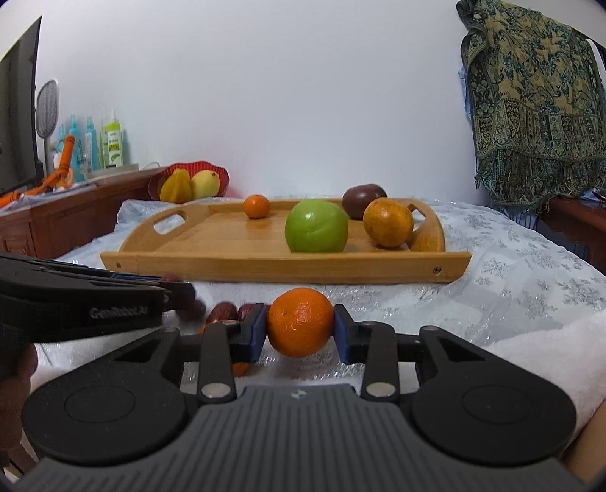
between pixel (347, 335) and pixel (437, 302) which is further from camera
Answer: Pixel (437, 302)
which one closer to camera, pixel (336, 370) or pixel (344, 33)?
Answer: Pixel (336, 370)
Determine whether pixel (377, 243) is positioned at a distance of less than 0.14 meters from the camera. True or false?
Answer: False
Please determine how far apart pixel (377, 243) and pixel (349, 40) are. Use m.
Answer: 0.670 meters
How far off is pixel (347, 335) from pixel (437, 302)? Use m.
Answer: 0.136 meters
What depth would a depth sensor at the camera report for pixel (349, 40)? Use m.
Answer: 0.642 meters
